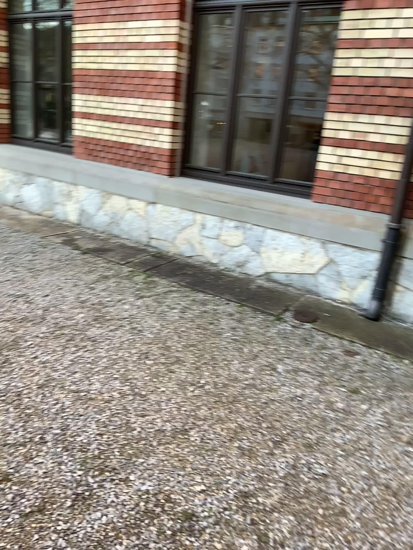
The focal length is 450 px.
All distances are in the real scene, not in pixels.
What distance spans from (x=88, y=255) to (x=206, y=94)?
212cm

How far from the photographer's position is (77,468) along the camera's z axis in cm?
201

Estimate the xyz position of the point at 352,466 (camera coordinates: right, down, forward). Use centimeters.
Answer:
(70, 94, 217)

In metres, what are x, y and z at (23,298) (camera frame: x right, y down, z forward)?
(-1.46, 0.24, 3.66)

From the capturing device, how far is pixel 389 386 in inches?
114

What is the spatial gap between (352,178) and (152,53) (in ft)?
8.39

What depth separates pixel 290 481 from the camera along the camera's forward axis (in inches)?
80.6

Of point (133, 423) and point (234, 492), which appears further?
point (133, 423)

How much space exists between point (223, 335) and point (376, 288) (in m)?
1.44

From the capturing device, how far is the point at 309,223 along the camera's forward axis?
13.7 feet

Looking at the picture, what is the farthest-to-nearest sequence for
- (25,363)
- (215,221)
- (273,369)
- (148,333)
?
1. (215,221)
2. (148,333)
3. (273,369)
4. (25,363)

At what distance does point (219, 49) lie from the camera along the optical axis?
464 centimetres

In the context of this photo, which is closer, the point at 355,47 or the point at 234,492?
the point at 234,492

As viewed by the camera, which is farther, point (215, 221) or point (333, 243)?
point (215, 221)

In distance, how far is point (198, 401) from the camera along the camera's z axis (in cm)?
256

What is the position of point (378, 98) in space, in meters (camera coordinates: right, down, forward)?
(1.40, -1.38, 3.69)

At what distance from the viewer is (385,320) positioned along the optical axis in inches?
148

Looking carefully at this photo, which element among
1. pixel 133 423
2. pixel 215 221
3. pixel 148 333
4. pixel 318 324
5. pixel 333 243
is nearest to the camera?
pixel 133 423

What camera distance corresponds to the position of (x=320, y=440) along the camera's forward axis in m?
2.34

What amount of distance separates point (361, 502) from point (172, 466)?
839 mm

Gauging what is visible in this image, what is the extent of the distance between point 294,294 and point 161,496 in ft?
8.49

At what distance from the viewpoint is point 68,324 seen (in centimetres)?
332

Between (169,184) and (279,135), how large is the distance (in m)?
1.29
